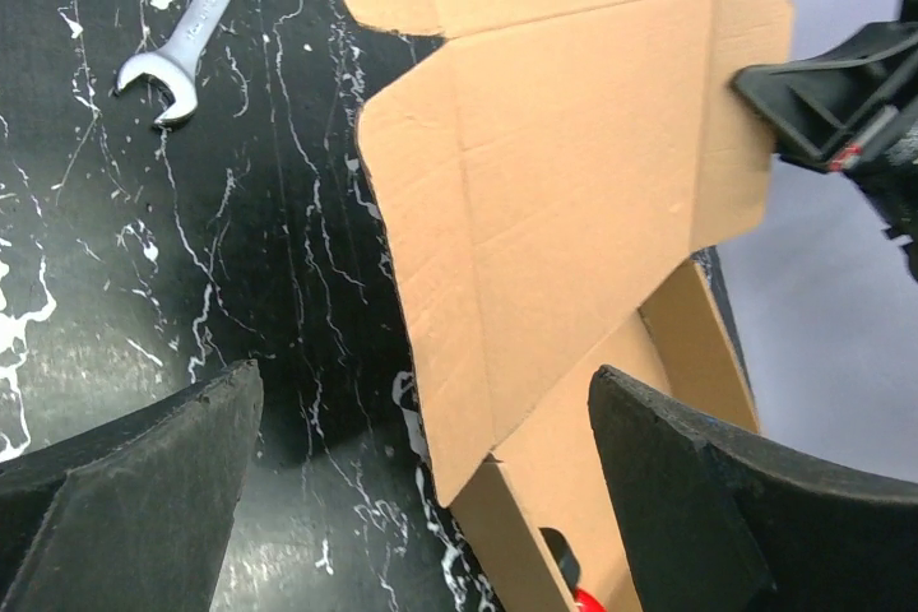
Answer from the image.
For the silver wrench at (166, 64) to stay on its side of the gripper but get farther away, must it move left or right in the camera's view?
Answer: Left.
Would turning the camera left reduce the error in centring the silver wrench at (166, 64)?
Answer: Yes.
